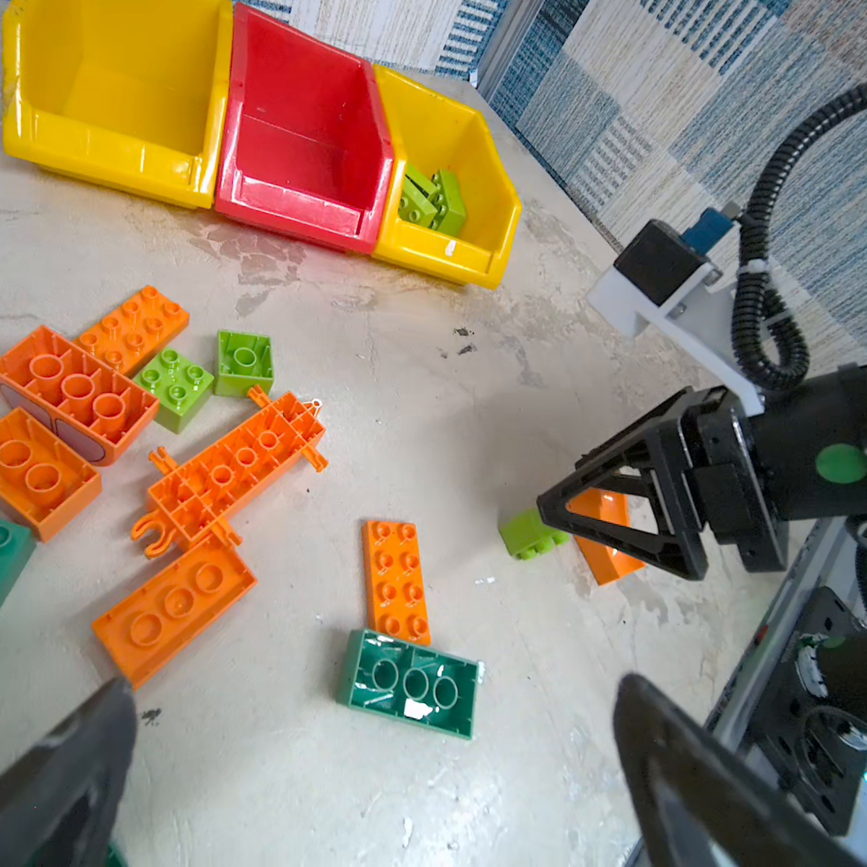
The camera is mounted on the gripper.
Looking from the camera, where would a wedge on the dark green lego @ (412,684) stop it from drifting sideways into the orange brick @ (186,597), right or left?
left
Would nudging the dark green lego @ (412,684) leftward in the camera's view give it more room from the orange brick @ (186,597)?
no
